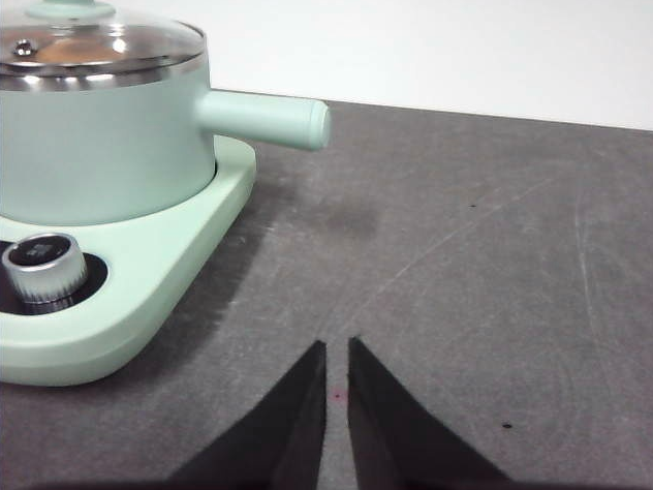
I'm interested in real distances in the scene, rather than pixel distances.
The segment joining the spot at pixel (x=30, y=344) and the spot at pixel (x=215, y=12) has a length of 0.619 meters.
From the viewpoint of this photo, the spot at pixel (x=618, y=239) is 0.407 meters away.
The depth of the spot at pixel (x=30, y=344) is 0.205 meters.
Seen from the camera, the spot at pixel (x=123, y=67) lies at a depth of 0.250 meters.
